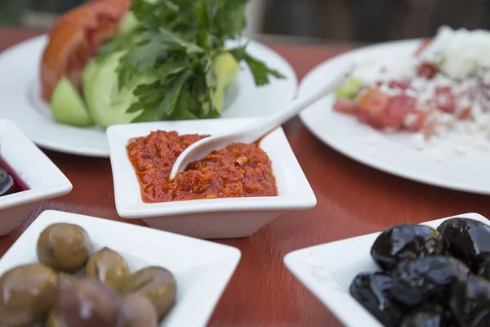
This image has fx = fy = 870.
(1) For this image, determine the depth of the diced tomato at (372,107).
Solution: 47.8 cm
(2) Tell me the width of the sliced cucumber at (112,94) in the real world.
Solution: 3.8 cm
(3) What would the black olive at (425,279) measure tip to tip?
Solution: 2.8 cm
